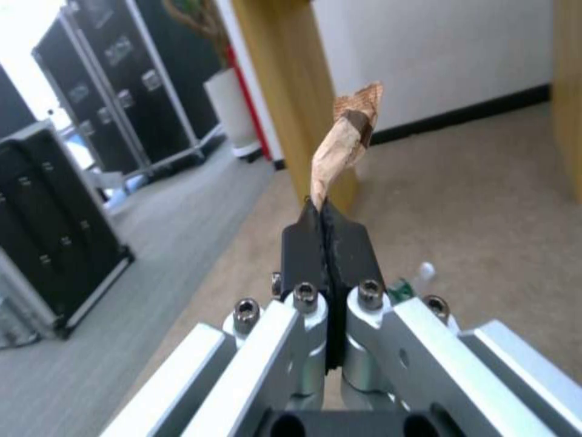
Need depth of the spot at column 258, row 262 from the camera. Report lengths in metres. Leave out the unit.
1.14
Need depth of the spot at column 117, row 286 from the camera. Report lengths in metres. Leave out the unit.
1.57
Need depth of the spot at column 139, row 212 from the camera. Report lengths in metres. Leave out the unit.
2.38
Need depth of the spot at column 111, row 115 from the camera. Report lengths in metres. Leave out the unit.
2.60
